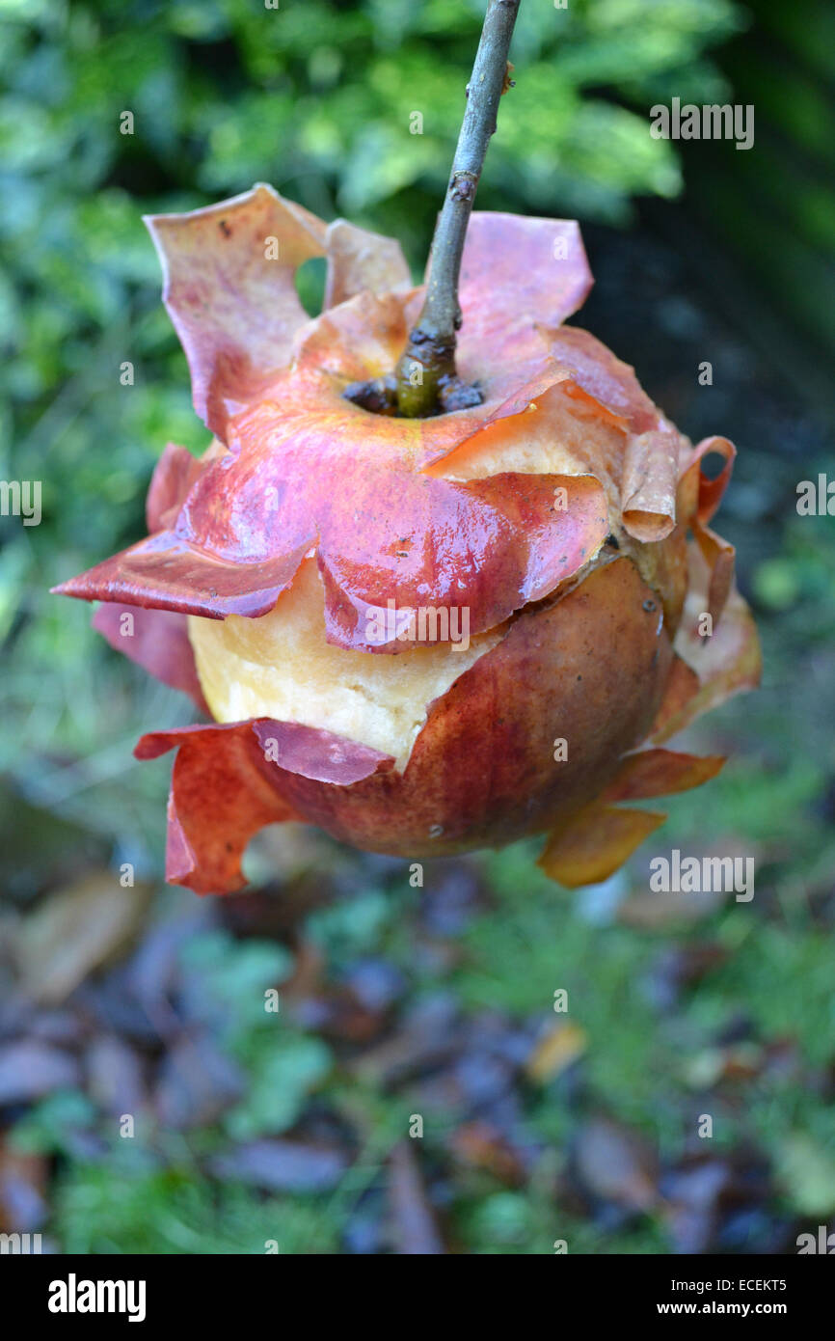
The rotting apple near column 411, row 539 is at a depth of 22.4 centimeters.
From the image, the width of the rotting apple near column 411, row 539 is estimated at 10.0 centimeters.
